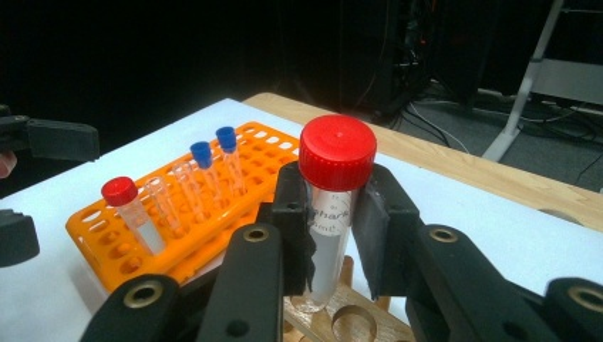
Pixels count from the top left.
The red-capped test tube located at 334,207 lies at roughly 8 cm from the camera.
The scene depth at pixel 118,113 is 102 cm.
Looking through the camera, pixel 154,211 is about 30 cm away.
Pixel 343,37 and the red-capped test tube located at 334,207 are 153 cm apart.
Looking through the camera, pixel 324,22 is about 143 cm away.
